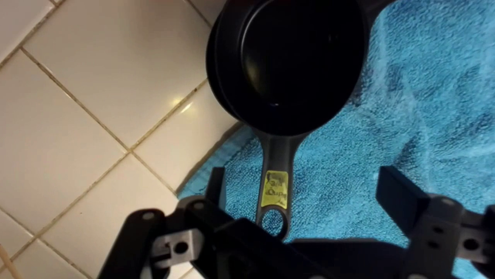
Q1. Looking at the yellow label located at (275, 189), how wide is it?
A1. 1.7 cm

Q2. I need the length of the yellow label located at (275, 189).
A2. 2.4 cm

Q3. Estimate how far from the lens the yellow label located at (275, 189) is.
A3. 19.5 cm

